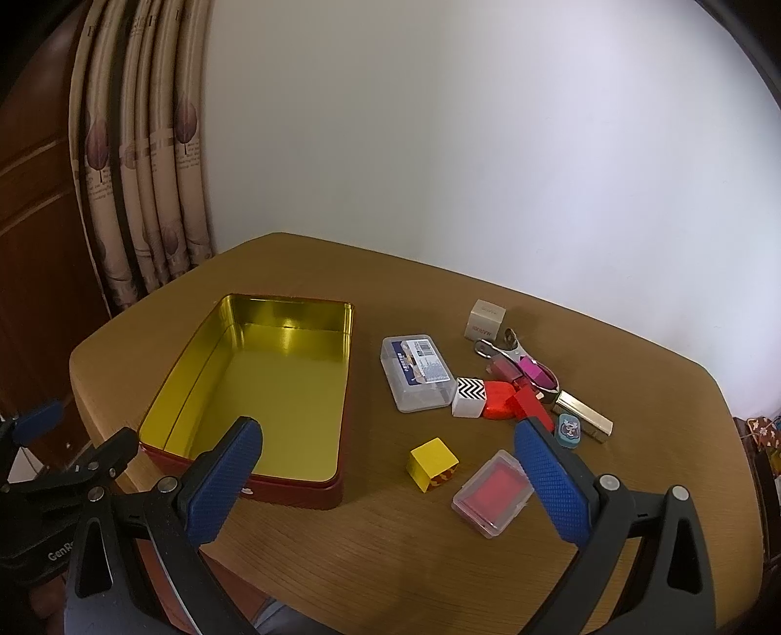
Query: If someone denied that the red insert is farther from the camera than the metal clip, would they be right or wrong?
Result: right
Query: Should a rope on the gold bar be pulled rightwards to centre it in the frame?
Result: no
